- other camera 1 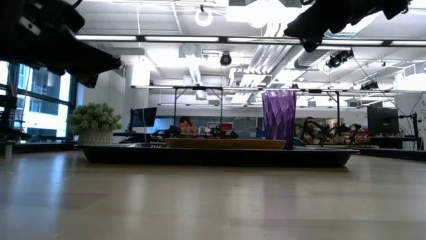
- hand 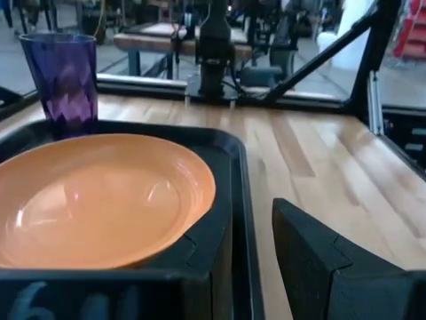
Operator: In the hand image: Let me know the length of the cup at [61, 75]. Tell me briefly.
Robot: close to 13.0 centimetres
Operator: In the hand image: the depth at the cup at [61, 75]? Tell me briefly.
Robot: Around 38.4 centimetres.
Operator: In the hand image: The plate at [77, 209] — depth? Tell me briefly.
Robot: Maybe 32.1 centimetres.
